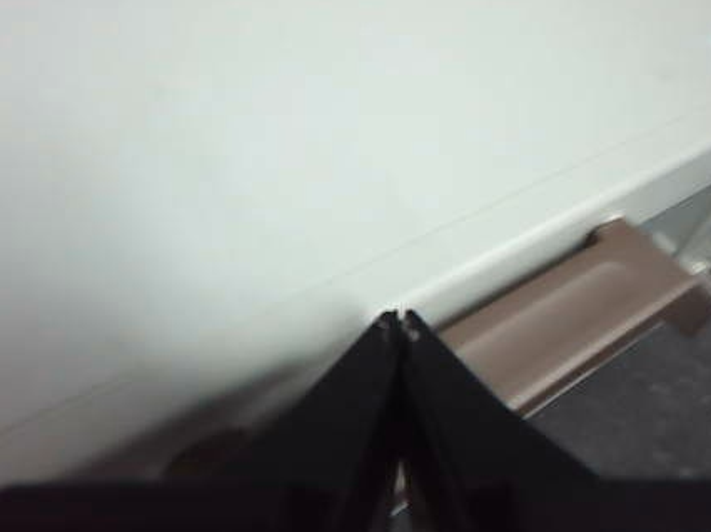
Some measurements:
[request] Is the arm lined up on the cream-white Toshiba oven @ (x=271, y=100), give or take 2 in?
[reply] Yep
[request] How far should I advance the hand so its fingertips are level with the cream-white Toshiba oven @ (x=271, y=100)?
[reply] Around 99 mm forward.
